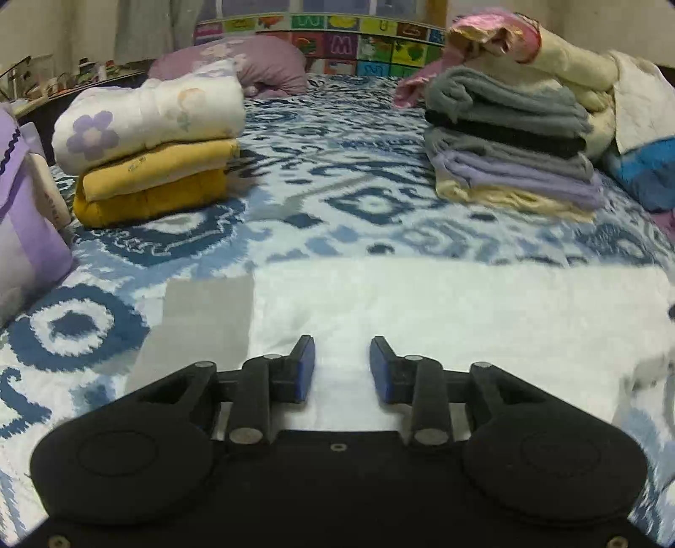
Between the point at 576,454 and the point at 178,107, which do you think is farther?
the point at 178,107

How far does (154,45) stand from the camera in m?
1.05

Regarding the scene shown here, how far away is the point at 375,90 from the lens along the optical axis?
1248 mm

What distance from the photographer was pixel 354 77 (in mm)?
1350

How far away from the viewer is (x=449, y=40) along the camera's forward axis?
62.6cm

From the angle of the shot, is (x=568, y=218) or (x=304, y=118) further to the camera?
(x=304, y=118)

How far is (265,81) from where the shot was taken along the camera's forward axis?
89.5 centimetres

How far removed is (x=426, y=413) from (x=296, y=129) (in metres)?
0.63

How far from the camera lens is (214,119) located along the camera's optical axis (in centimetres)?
24.5

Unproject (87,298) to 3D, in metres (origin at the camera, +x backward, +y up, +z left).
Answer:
(-0.182, -0.020, 0.191)

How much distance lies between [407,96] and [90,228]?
1043mm

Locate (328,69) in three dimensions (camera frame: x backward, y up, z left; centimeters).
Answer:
(-133.7, 101.4, 5.7)

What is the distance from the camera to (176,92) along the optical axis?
225mm

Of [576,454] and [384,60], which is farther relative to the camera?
[384,60]

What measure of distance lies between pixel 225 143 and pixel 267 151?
0.21 meters

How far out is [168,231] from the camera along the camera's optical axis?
0.26 metres

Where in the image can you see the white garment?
(443,303)

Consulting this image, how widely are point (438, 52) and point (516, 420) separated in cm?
171.3
